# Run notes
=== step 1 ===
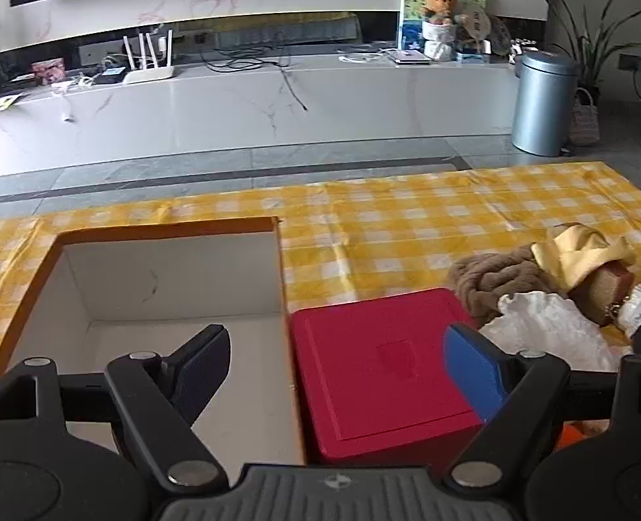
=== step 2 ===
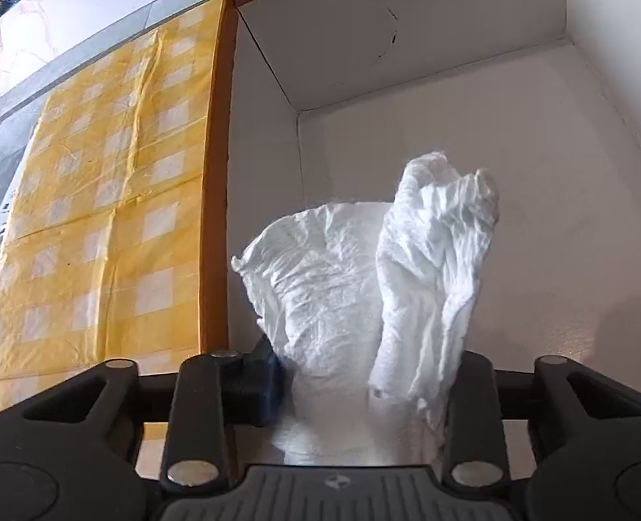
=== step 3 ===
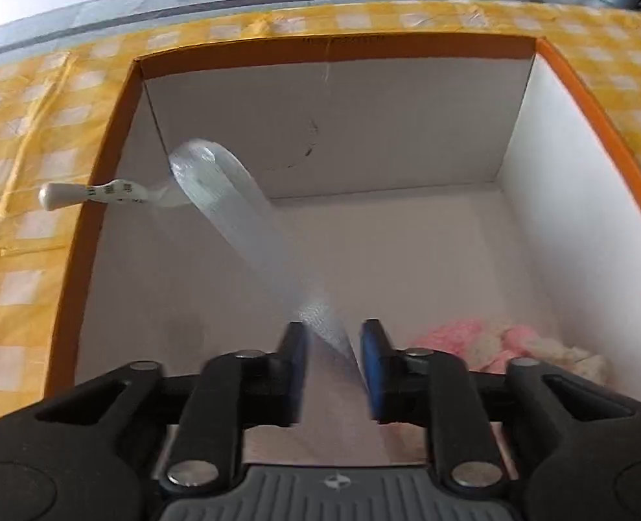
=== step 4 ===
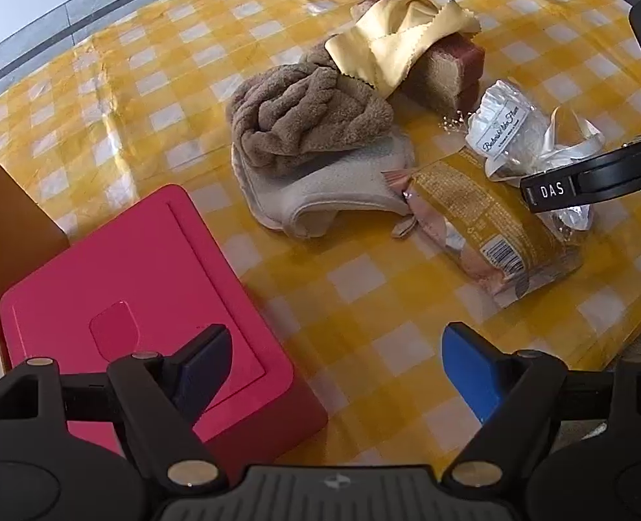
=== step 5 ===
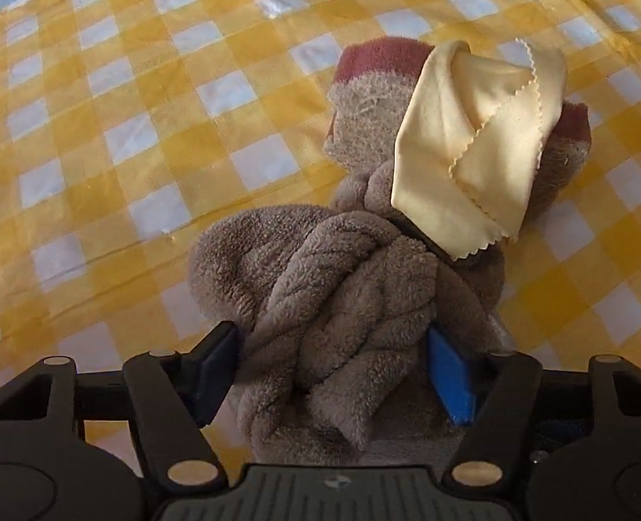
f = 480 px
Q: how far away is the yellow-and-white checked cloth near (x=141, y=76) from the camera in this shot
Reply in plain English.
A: Its depth is about 27.4 centimetres.
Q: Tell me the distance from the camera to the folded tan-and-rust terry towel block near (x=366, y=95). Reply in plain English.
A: About 18.6 centimetres.
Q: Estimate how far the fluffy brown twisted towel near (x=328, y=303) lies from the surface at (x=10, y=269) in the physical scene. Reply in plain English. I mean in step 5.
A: My estimate is 19.4 centimetres.
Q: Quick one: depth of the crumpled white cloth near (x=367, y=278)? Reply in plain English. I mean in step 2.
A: Maybe 10.7 centimetres.
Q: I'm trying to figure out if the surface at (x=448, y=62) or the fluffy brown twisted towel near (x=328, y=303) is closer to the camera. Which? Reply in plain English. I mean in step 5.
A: Going with the fluffy brown twisted towel near (x=328, y=303).
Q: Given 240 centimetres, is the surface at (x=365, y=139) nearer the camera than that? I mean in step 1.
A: yes
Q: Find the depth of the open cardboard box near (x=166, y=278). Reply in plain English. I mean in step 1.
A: Around 44.0 centimetres.
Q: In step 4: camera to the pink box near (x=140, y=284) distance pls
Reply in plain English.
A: That's 19.9 centimetres.
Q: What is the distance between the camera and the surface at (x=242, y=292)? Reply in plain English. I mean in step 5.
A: The camera is 16.0 centimetres from the surface at (x=242, y=292).
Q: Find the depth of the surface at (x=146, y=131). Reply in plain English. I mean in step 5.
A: Roughly 26.0 centimetres.
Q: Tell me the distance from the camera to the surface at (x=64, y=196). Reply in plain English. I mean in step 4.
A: It's about 38.0 centimetres away.
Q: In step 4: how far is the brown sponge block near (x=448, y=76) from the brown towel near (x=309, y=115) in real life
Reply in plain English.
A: The distance is about 10.5 centimetres.
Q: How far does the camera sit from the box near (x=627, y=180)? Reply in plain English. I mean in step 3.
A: The depth is 16.1 centimetres.
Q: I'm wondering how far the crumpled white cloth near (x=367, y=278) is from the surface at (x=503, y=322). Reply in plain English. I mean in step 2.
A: 14.1 centimetres
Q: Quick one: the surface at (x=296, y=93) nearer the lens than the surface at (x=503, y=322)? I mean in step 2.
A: no
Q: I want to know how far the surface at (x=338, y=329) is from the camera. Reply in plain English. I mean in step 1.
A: Roughly 30.5 centimetres.
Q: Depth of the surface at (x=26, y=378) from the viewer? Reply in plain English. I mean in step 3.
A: It's roughly 23.7 centimetres from the lens.
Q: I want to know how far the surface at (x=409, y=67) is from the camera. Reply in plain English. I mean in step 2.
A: 30.1 centimetres or so.
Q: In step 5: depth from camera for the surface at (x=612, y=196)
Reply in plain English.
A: It's about 24.1 centimetres away.
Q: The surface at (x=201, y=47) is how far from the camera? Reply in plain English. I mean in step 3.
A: Depth: 21.1 centimetres.
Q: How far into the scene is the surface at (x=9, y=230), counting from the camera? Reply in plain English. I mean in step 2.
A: About 42.7 centimetres from the camera.
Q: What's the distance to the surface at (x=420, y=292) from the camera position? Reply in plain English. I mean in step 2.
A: Roughly 9.8 centimetres from the viewpoint.
